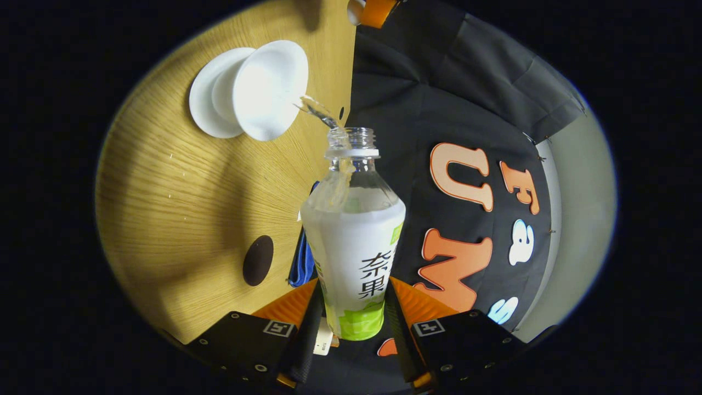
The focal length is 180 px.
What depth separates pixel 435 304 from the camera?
0.270ft

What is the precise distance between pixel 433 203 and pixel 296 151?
17.95 inches

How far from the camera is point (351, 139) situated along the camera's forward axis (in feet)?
0.273

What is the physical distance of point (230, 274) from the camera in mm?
164

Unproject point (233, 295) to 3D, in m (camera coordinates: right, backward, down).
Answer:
(-0.164, -0.169, 0.147)

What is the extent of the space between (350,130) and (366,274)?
0.275 ft

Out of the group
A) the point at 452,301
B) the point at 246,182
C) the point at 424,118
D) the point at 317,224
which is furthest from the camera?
the point at 424,118

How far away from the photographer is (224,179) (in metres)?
0.139

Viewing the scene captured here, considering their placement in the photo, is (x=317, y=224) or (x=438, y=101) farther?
(x=438, y=101)

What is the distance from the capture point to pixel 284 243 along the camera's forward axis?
333 mm

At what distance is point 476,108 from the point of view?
0.588 metres

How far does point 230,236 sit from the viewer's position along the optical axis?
16.3cm

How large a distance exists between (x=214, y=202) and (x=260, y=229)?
11.1cm

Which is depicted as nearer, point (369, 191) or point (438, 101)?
point (369, 191)

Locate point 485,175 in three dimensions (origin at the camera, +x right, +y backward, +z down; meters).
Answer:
(0.530, -0.554, -0.119)

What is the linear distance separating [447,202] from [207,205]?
615mm

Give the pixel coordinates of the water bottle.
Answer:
[352,241]

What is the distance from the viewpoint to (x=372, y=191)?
83mm
